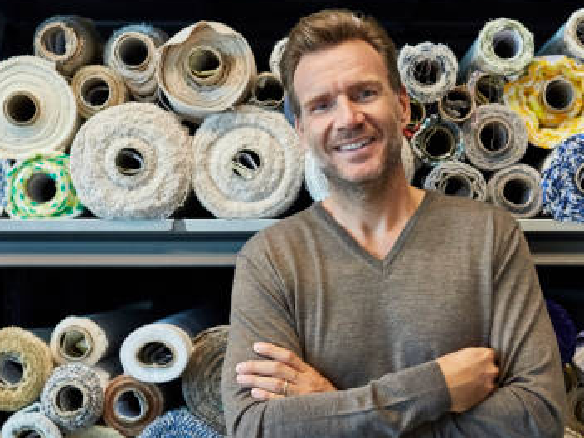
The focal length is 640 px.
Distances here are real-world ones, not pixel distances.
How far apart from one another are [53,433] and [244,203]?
1.89 ft

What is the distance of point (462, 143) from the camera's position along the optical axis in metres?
1.25

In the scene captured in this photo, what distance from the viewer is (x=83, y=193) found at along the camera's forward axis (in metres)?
1.30

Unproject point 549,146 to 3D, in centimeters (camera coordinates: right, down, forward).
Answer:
(52, -15, 127)

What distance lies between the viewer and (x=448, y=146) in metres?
1.27

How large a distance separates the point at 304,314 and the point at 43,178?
27.0 inches

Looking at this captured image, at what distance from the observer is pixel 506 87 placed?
1.30 metres

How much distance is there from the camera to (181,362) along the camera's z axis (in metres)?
1.26

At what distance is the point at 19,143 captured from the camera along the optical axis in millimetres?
1376

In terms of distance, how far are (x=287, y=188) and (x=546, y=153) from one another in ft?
1.89

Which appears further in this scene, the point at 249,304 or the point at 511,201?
the point at 511,201

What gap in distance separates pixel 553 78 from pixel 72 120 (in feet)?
3.19

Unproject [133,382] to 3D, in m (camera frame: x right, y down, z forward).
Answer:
(-0.31, 0.33, 1.31)

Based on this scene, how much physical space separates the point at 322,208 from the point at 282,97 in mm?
367

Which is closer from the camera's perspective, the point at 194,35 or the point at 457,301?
the point at 457,301

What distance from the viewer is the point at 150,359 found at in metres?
1.32

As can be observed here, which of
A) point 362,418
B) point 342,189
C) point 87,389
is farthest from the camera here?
point 87,389

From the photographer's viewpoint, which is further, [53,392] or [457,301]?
[53,392]

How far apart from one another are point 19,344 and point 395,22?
119 centimetres

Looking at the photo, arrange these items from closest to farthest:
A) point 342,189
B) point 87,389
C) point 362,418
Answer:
1. point 362,418
2. point 342,189
3. point 87,389

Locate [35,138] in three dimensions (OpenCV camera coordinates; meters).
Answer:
(-0.51, -0.16, 1.37)

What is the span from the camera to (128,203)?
1.28 m

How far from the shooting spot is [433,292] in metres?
0.96
